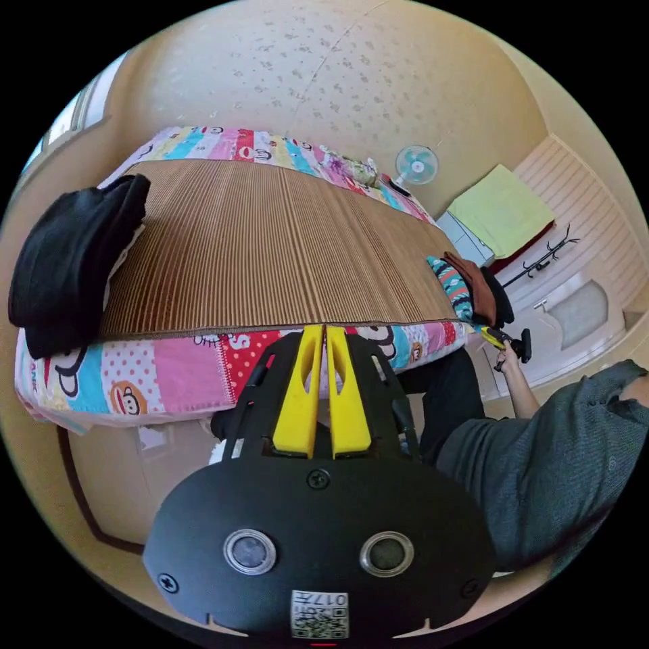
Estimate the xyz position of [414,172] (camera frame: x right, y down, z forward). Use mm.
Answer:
(803, -1446, 1255)

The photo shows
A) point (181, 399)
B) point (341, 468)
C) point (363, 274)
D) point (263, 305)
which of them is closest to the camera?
point (341, 468)

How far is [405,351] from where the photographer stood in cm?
52.9

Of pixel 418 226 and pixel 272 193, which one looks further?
pixel 418 226

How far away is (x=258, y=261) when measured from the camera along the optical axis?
44.3cm

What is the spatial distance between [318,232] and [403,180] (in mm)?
1585

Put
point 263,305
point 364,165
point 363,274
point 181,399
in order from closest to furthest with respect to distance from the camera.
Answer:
point 181,399, point 263,305, point 363,274, point 364,165

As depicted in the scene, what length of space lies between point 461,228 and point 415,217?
1353 mm

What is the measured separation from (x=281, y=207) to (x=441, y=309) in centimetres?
76.4

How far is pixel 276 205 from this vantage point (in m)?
0.58

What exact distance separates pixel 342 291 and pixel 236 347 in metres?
0.31

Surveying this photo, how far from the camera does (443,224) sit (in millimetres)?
2081

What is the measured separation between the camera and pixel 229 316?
1.164 feet

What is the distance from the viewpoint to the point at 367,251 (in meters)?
0.68

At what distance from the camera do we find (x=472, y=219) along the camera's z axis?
1731 millimetres

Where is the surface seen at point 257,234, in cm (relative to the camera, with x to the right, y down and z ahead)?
(-19.6, -27.3, 48.0)

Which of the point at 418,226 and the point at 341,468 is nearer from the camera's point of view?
the point at 341,468

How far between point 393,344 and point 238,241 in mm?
506

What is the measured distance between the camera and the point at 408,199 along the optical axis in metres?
1.41

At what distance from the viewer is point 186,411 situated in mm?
266

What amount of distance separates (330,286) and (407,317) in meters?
0.28

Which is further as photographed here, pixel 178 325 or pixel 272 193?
pixel 272 193

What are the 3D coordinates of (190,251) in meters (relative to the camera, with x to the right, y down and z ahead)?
(-0.333, -0.195, 0.372)
